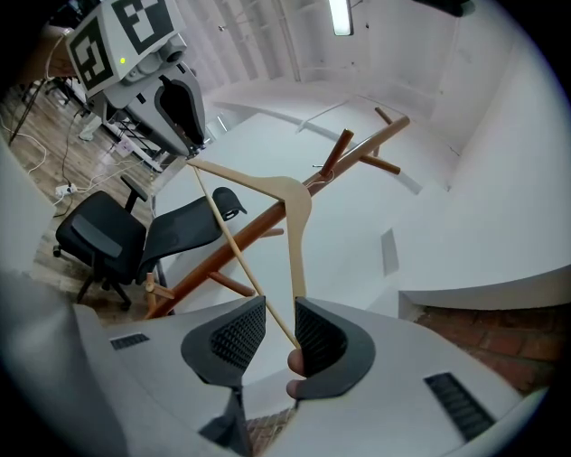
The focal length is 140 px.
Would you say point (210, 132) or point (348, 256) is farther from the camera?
point (210, 132)

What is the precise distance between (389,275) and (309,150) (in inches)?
41.35

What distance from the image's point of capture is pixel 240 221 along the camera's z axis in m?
0.910

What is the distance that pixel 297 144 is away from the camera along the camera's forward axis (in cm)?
108.7

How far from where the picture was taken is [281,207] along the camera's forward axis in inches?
9.27

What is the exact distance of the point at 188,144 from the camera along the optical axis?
145 millimetres

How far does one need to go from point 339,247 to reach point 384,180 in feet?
1.949

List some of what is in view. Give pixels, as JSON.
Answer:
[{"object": "hanger", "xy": [290, 191]}]

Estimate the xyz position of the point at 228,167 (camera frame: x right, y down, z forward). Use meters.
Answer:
(-0.560, -0.596, 1.211)

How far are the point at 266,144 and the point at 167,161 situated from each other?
2.334 m

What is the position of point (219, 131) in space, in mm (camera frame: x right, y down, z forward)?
(-1518, -2254, 2593)

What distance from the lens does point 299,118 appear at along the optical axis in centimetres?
118.0

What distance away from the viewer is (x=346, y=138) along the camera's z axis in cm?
17.7

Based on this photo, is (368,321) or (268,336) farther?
(268,336)

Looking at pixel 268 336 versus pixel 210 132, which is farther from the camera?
pixel 210 132

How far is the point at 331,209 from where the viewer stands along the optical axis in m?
0.804

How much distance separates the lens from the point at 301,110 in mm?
1241

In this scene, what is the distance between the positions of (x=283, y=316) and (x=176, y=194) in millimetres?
1643
